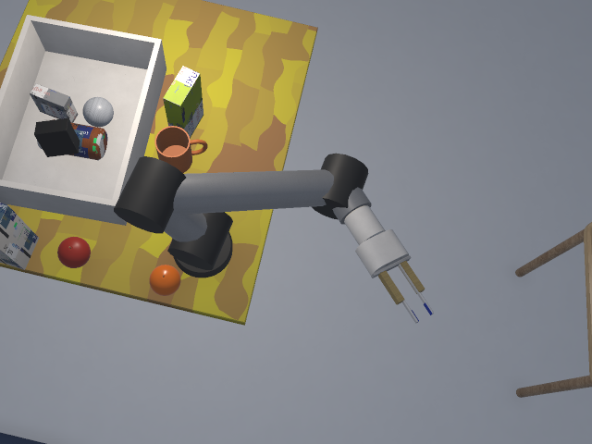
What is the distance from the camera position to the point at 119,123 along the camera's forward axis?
1.449 m

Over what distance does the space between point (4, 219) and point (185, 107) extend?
0.418 meters

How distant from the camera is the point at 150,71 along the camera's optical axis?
136.8 cm

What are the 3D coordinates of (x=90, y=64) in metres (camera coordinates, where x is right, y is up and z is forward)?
(-0.485, 0.372, 1.491)

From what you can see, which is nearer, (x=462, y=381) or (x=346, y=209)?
(x=346, y=209)

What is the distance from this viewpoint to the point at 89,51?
1464 mm

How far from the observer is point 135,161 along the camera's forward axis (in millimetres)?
1356

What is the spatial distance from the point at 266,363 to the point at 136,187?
37.87 inches

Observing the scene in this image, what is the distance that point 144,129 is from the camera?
4.564 feet

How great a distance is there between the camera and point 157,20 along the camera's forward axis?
1551 millimetres

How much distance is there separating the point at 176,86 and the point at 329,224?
911 mm

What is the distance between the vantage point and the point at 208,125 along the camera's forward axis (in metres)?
1.472

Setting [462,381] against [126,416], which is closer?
[126,416]

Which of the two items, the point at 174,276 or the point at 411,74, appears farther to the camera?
the point at 411,74

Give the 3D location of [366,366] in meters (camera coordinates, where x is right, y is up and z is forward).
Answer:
(0.215, -0.440, 1.946)

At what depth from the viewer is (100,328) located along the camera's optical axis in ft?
6.254

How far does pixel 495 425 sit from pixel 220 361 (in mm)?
845
